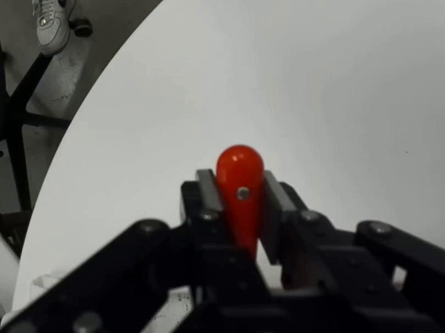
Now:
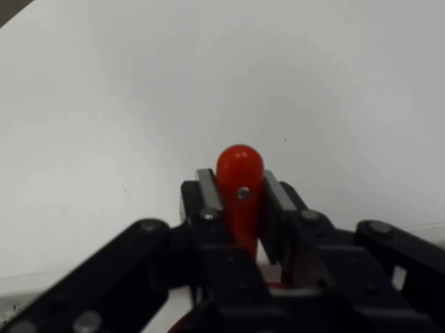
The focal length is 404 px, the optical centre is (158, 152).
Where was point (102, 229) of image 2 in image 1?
hidden
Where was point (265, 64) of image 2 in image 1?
[383, 71]
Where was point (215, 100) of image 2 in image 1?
[329, 112]
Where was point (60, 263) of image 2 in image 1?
hidden
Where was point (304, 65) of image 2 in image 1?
[428, 70]
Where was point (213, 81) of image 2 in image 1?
[325, 92]
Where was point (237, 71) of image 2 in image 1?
[351, 80]
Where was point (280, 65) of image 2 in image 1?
[400, 71]
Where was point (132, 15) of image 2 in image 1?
[239, 26]
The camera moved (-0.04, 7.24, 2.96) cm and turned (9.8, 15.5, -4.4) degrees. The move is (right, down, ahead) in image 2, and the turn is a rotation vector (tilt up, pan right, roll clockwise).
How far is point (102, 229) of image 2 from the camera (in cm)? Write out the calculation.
In image 1: hidden, so can't triangulate
Depth by eye ≈ 29.9 cm
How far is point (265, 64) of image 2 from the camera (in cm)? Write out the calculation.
In image 1: (383, 71)
Lens distortion: small
Without the rotation = (383, 71) rotated by (-9.8, -15.5, 4.4) degrees = (256, 158)
Disparity in y = 158 - 64 = 94 px
Pixels from centre = 158 - 152 = 6 px
Depth = (focal length × move down - pixels from centre × move ahead) / disparity = (404 × 7.24 - 6 × 2.96) / 94 = (2924.96 - 17.76) / 94 = 2907.2 / 94 = 30.9 cm
